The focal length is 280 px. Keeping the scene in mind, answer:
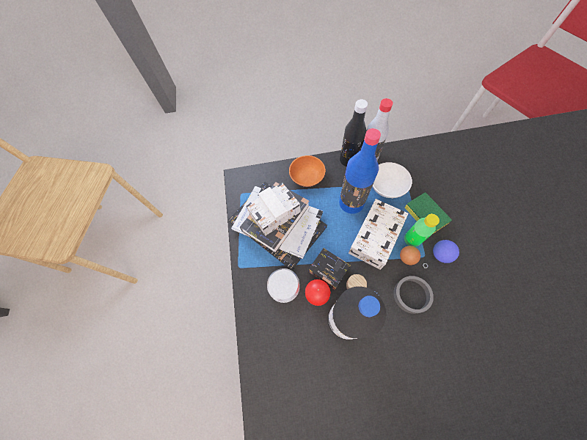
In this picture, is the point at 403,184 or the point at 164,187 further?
the point at 164,187

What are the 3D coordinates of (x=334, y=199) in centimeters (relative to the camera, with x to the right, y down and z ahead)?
(12.5, -6.4, 84.5)

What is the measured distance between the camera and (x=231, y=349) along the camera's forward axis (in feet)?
4.190

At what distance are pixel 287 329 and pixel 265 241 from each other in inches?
9.15

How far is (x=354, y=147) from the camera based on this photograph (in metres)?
0.804

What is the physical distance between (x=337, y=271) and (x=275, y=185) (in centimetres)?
30.5

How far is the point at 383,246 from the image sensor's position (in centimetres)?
71.7

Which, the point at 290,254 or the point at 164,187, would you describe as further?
the point at 164,187

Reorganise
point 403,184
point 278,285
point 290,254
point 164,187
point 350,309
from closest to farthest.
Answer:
point 350,309 → point 278,285 → point 290,254 → point 403,184 → point 164,187

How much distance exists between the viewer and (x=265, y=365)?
67.1 centimetres

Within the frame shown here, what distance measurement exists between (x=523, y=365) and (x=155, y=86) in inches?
82.65

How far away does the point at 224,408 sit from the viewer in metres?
1.185

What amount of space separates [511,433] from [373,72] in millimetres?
2046

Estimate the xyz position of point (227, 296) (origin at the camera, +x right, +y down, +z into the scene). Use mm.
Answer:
(-328, 383, 1376)

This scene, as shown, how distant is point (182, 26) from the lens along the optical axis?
7.530 feet

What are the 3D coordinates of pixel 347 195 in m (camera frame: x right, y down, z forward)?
(0.145, -0.066, 0.743)

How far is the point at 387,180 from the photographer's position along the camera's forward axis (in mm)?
860

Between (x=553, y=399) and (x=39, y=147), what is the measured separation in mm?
2712

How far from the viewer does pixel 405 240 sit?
30.54 inches

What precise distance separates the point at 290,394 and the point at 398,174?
675 millimetres

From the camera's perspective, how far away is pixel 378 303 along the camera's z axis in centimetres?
42.1

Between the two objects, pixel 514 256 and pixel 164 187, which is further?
pixel 164 187

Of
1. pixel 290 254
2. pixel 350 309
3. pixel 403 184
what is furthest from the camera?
pixel 403 184
